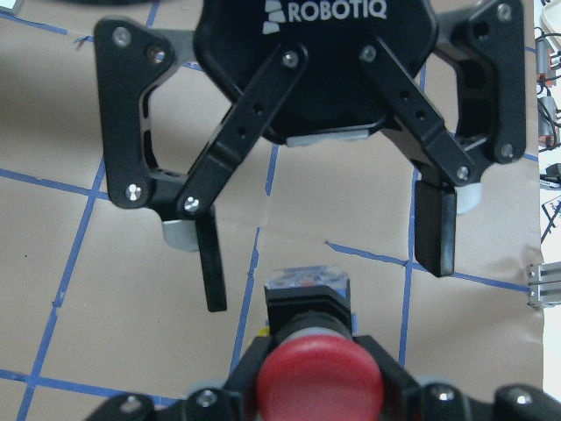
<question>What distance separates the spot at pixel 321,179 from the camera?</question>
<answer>25.3 inches.</answer>
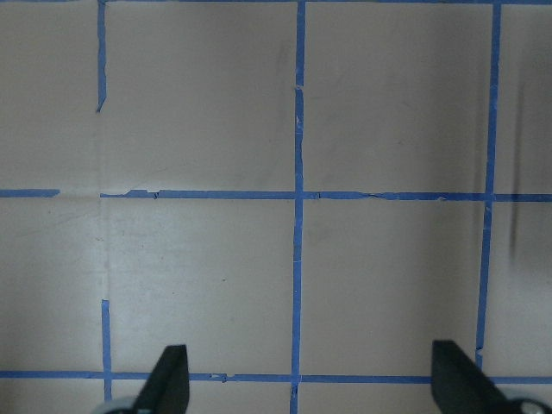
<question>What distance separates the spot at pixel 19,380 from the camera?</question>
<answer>20.7 inches.</answer>
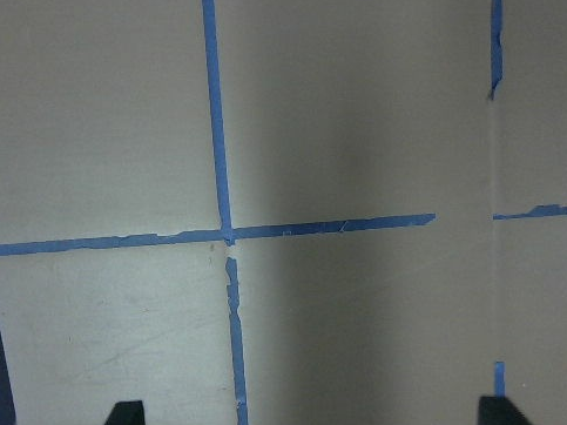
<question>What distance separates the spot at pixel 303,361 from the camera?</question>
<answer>19.8 inches.</answer>
